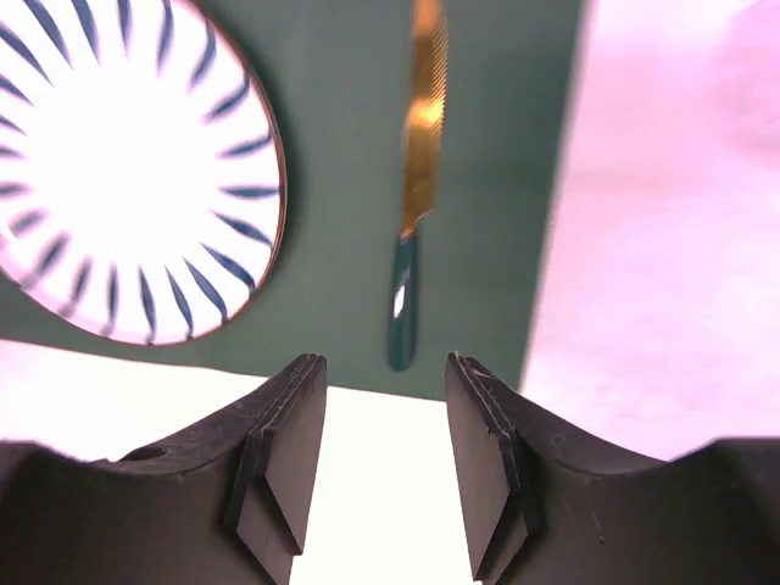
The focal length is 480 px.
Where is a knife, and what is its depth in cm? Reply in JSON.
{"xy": [429, 29], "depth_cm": 22.3}
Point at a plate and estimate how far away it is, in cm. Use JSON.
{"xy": [141, 161], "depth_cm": 26.8}
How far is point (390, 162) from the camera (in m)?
0.25
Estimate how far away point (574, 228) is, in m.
0.24
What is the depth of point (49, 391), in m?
0.35
